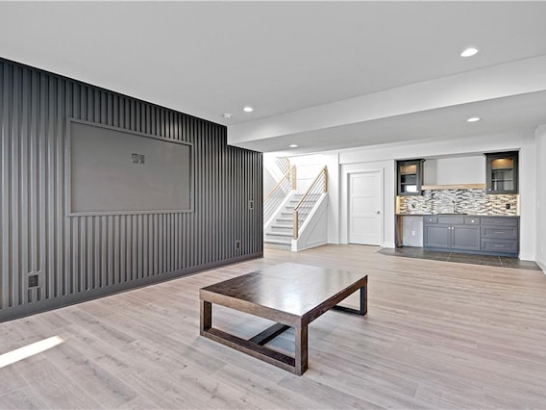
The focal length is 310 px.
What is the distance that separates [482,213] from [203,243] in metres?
6.42

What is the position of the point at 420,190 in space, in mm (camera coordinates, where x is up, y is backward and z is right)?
(378, -7796, 3758)

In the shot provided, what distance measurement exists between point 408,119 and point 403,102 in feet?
1.13

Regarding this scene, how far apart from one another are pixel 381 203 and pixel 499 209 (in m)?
2.62

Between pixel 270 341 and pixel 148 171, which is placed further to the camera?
pixel 148 171

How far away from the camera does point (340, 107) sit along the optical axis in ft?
13.8

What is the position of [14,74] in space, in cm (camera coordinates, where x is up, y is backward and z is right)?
(133, -319, -263)

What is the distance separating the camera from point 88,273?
3770 millimetres

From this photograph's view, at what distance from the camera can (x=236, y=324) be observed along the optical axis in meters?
3.01

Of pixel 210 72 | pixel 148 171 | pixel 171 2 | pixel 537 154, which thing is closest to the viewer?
pixel 171 2

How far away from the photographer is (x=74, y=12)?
231cm

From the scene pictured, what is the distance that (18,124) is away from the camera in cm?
322

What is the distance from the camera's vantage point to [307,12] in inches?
90.1

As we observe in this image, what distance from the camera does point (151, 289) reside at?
4.25m

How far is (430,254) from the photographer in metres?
6.85

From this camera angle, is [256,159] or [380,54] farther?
[256,159]

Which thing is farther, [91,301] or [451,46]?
[91,301]

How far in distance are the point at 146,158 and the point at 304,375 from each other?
11.8 feet

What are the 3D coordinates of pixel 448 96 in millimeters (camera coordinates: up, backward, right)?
(1198, -3389, 1945)

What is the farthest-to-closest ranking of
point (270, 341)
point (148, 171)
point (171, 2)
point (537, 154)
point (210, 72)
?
1. point (537, 154)
2. point (148, 171)
3. point (210, 72)
4. point (270, 341)
5. point (171, 2)

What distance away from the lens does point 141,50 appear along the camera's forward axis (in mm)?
2858

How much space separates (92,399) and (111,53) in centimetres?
282

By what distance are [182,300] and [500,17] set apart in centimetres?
409
